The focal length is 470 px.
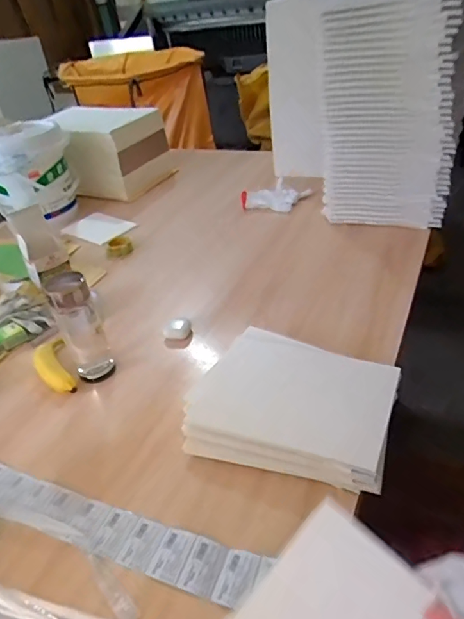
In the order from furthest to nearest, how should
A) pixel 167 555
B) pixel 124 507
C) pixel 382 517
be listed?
pixel 382 517, pixel 124 507, pixel 167 555

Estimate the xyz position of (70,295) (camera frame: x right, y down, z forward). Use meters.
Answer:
(-0.248, -0.021, 0.730)

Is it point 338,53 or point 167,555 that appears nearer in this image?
point 167,555

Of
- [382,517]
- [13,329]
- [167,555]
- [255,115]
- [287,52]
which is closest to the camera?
[167,555]

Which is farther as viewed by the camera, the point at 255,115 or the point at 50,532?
the point at 255,115

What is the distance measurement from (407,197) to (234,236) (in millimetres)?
412

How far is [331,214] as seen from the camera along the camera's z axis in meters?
1.206

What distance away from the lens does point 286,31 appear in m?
1.184

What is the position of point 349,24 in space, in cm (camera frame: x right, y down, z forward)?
(23.6, -57.3, 95.3)

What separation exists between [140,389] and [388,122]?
751 mm

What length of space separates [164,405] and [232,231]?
0.505 metres

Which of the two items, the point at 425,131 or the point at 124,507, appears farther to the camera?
the point at 425,131

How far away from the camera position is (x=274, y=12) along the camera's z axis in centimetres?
120.6

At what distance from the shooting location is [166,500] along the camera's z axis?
0.621 metres

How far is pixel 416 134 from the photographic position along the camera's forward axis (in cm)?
99.3

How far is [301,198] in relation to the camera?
4.383ft

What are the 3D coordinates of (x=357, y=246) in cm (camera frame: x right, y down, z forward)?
(28.8, -14.5, 109.0)

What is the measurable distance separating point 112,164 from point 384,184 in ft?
2.660

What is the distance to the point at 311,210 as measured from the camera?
49.40 inches

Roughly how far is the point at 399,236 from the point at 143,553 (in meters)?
0.867

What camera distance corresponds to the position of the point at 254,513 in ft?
1.930

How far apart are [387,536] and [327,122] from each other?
941 mm

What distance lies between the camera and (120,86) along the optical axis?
7.512 ft
